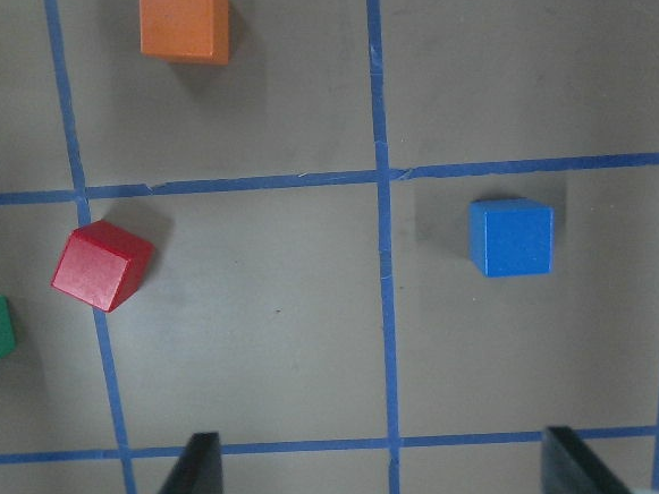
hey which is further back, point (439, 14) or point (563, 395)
point (563, 395)
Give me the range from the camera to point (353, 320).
approx. 44.8 cm
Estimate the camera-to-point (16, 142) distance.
approx. 42.4 cm
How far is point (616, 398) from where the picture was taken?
approx. 45.3 cm
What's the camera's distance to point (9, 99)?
approx. 41.7 cm
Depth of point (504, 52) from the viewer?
approx. 39.4 cm
